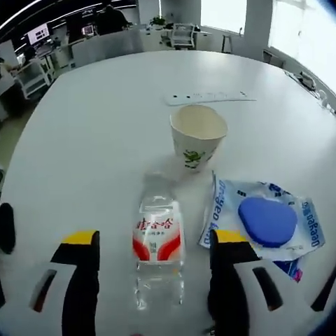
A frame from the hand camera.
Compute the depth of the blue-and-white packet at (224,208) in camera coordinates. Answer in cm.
Approx. 17.8 centimeters.
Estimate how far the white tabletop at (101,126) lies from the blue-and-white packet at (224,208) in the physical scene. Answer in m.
Approx. 0.270 meters.
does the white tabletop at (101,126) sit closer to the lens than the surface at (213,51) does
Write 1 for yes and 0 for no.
1
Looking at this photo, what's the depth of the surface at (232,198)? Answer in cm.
Approx. 18.9 centimeters.
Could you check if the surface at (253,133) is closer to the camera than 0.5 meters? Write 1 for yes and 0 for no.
1
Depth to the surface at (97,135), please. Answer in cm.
Approx. 26.2 centimeters.
